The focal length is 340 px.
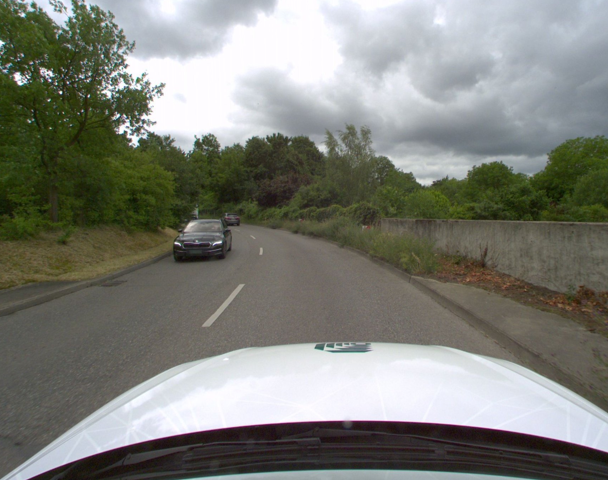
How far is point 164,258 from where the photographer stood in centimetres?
1401

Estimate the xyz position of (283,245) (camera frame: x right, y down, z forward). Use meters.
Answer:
(-0.96, 0.24, 18.29)

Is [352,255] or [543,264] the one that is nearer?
[543,264]

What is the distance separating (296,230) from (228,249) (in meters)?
13.7

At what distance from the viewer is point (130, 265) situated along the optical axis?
11390 mm

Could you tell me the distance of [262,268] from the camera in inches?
412

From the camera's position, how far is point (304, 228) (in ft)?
80.4

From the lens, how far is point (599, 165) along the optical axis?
46489 mm

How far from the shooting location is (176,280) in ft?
29.4

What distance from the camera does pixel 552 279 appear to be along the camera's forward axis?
208 inches

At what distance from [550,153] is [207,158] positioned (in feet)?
237

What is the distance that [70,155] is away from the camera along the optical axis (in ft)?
41.1

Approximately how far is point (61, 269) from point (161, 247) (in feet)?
24.0

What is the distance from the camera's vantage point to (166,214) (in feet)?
71.1

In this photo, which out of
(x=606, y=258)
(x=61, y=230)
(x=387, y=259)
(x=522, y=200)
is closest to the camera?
(x=606, y=258)

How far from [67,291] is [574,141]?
74932mm

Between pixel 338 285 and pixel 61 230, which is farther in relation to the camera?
pixel 61 230

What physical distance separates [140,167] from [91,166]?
29.4 ft

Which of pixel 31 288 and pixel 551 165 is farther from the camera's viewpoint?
pixel 551 165

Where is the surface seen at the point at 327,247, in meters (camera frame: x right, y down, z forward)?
(1.19, 0.33, 16.38)

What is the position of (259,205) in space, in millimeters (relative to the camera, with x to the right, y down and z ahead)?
(-5055, -4154, 41712)

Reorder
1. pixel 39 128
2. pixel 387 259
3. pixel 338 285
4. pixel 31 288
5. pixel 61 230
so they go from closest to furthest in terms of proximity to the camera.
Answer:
pixel 338 285, pixel 31 288, pixel 387 259, pixel 39 128, pixel 61 230

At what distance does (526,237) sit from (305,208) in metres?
28.8
